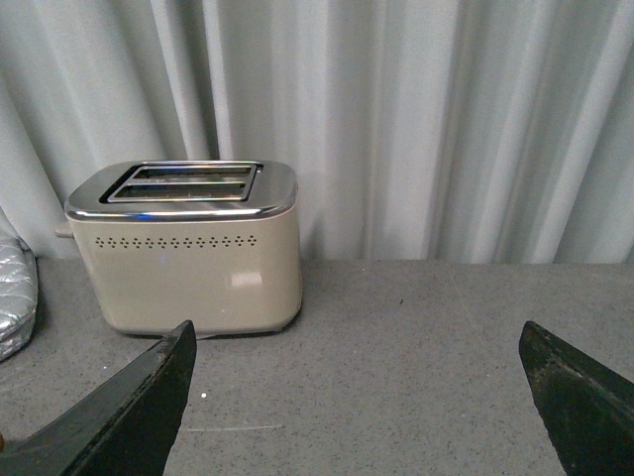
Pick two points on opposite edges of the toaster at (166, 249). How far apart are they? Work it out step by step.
True size ≈ 23.5 cm
Edge pixels: (81, 253), (298, 243)
Size in pixels = √((298 - 81)² + (253 - 243)²) = 217 px
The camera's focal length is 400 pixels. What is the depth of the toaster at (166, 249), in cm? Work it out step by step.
Distance from the camera = focal length × true size / size in pixels = 400 × 23.5 / 217 = 43.3 cm
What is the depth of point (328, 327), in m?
0.51
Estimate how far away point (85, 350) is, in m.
0.48
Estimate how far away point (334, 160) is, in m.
0.57
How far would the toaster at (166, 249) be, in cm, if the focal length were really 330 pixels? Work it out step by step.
Distance from the camera = focal length × true size / size in pixels = 330 × 23.5 / 217 = 35.7 cm
